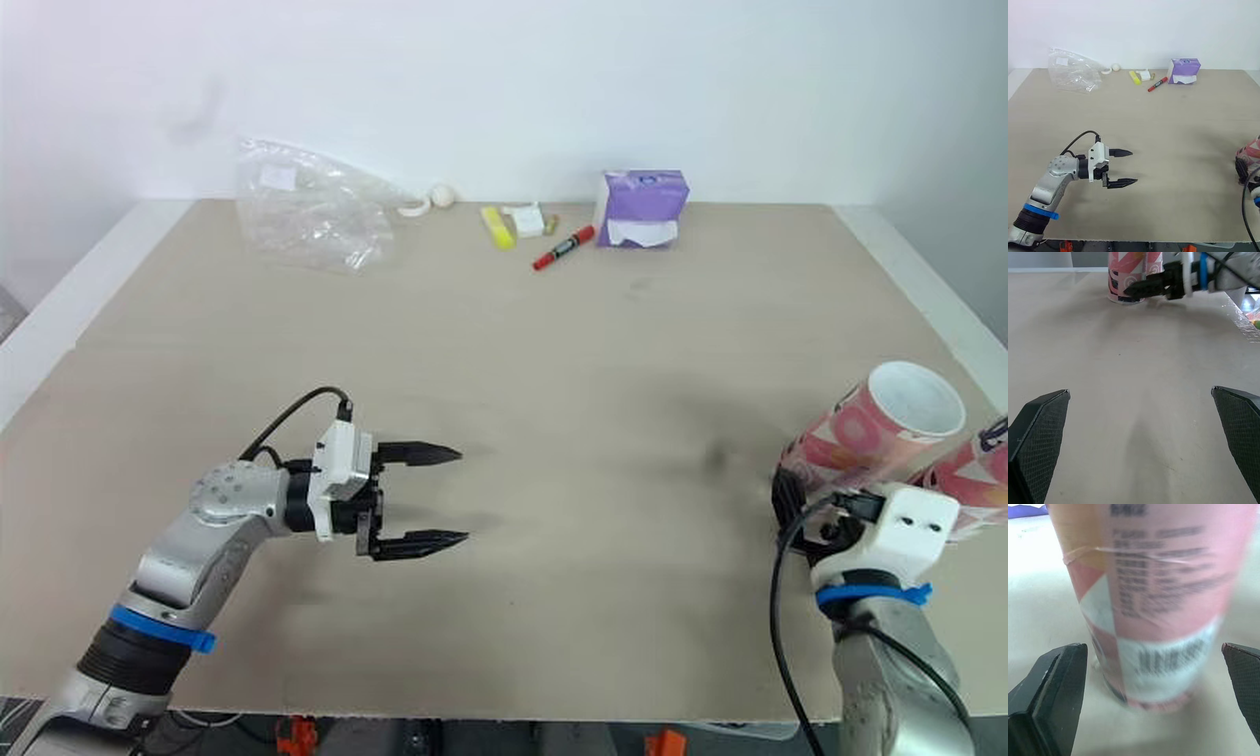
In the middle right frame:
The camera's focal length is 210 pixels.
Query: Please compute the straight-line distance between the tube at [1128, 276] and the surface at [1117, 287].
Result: 0.027 meters
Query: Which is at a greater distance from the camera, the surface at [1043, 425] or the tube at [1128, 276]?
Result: The tube at [1128, 276]
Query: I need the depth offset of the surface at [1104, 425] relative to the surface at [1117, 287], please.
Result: -0.209 meters
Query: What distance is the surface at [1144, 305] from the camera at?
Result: 0.382 meters
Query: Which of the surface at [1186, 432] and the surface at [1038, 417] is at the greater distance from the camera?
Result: The surface at [1186, 432]
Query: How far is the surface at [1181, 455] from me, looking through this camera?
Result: 0.139 meters
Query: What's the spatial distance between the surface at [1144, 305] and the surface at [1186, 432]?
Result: 0.289 meters
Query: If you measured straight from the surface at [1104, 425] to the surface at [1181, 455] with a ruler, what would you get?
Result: 0.060 meters
